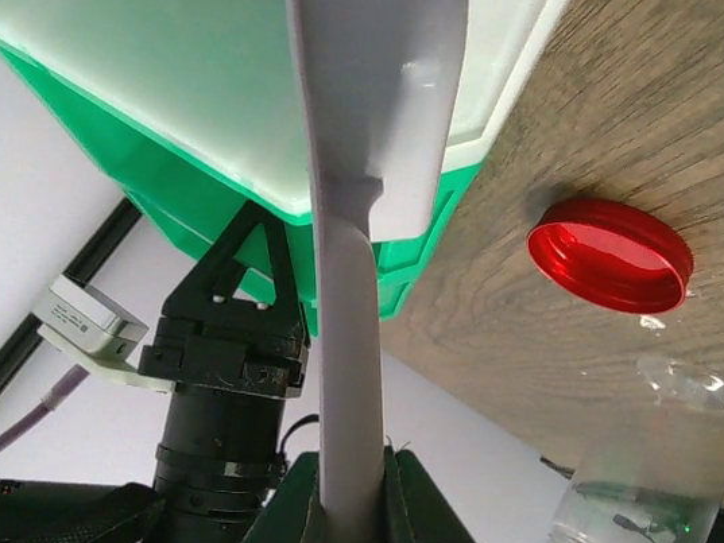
Between the spot at pixel (x=204, y=294) and the spot at pixel (x=351, y=334), what's closest to the camera?
Answer:
the spot at pixel (x=351, y=334)
What's the camera depth reading for the spot at pixel (x=278, y=518) in m? Roughly is fine.
Answer:
0.07 m
What is the distance between the camera and the spot at pixel (x=686, y=279) in m? Roughly is fine.
Answer:
0.20 m
What depth does the camera see the spot at pixel (x=676, y=500) at in m? Roughly is fine.
Answer:
0.25 m
If I'm looking through this camera, how far away is the spot at pixel (x=11, y=456) in m? Roughly is fine.
Answer:
0.69 m
Range to the spot at pixel (x=628, y=143) in m? Roughly is fine.
Answer:
0.17 m
What's the straight distance from the spot at pixel (x=686, y=279) over to the spot at pixel (x=628, y=143) in m? Roughly is fine.
Answer:
0.06 m
Report the point-to-point distance between the spot at pixel (x=676, y=500) and the spot at pixel (x=351, y=334). Measure in m. Roughly is fine.
Answer:
0.25 m
